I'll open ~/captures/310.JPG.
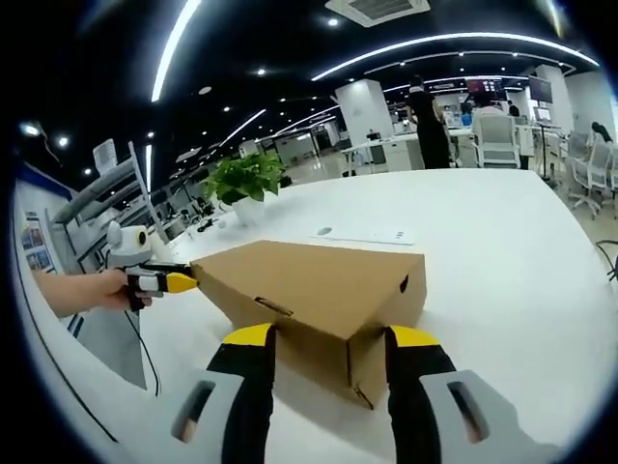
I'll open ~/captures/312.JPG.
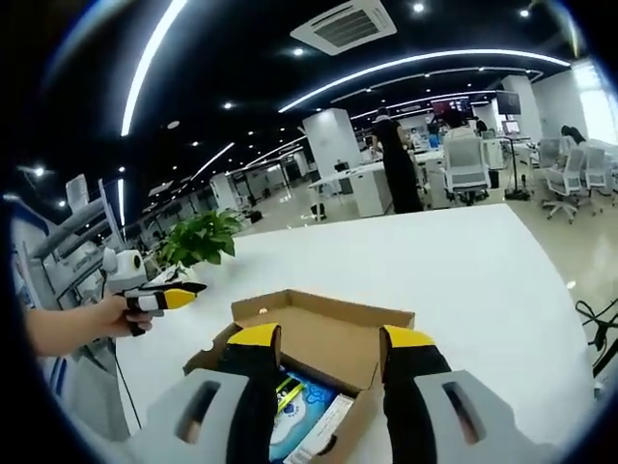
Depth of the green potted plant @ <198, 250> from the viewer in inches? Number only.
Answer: 26.2
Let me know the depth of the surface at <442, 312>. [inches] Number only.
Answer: 12.4
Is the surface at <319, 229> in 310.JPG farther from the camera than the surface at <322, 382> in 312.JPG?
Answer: yep
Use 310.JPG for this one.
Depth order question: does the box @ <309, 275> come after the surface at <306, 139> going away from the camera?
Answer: nope
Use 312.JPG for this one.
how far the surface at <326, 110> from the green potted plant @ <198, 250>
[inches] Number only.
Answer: 212.5
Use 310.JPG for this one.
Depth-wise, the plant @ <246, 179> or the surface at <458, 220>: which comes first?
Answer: surface at <458, 220>
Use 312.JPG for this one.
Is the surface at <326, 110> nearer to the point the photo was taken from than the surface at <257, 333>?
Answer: nope
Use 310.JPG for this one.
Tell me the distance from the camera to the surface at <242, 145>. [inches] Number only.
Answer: 200.2
